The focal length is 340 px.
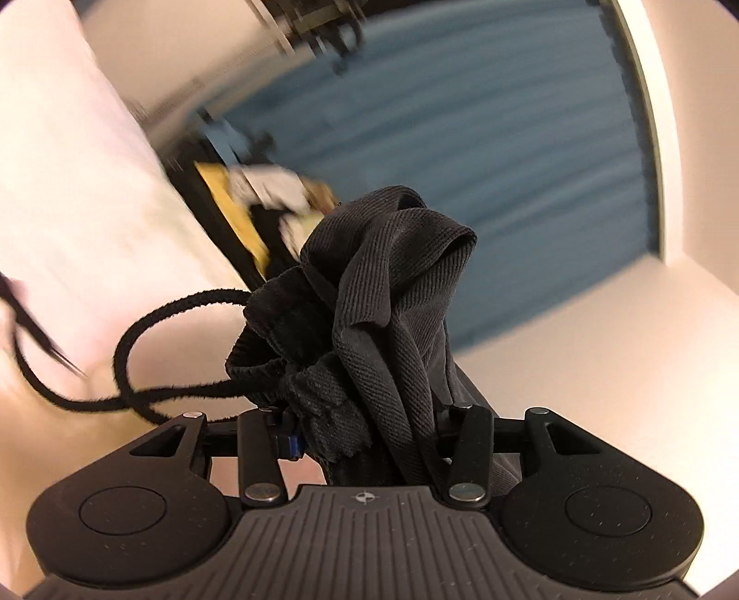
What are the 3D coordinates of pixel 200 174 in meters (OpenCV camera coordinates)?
(-0.444, -0.364, 0.808)

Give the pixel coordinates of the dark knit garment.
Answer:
(393, 296)

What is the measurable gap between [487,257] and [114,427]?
1654mm

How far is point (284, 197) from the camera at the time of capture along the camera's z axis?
103.0cm

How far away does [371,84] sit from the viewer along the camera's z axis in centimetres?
112.0

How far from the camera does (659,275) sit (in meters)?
1.547

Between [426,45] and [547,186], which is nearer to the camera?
[426,45]

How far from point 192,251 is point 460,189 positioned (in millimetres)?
1261

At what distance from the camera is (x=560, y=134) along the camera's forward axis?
1267 mm

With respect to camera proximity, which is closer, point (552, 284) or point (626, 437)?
point (626, 437)

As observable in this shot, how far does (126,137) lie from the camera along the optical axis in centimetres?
32.4

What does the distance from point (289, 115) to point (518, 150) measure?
97.8cm

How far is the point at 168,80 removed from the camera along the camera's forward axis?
999 mm

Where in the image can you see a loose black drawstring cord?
(139, 333)

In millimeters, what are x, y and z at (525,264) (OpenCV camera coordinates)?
(823, -239, 1658)

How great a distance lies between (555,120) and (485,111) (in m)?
0.367

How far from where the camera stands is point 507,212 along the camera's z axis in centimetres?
148.3

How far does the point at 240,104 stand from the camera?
3.578 ft

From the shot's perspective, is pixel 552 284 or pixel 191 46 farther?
pixel 552 284
